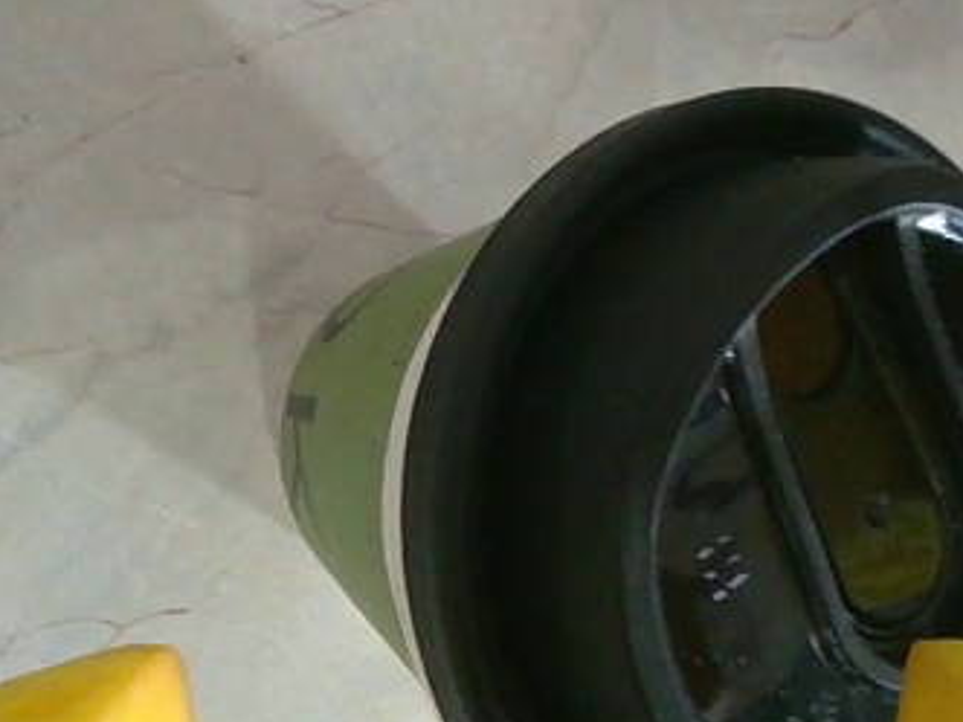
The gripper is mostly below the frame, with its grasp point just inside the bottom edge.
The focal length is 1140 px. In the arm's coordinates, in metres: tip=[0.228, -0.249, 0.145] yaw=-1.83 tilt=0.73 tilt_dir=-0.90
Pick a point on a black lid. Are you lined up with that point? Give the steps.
Black lid: at (784, 534)
Spot straight below the gripper: (479, 675)
Offset right in the image ≈ 0.025 m
Offset up in the image ≈ 0.013 m
Image right, in the arm's axes = (cos(yaw), sin(yaw)) = (cos(-1.83), sin(-1.83)) = (-0.256, -0.967)
Image up, in the arm's axes = (-sin(yaw), cos(yaw)) = (0.967, -0.256)
Move = offset right × image right + offset up × image up = 0.025 × (-0.256, -0.967) + 0.013 × (0.967, -0.256) = (0.006, -0.028) m
Goal = tip + move = (0.228, -0.249) + (0.006, -0.028) = (0.234, -0.277) m
Distance to move = √(0.006² + (-0.028)²) = 0.029 m
Lined up (within 0.02 m)? 0.029 ≥ 0.02, so no
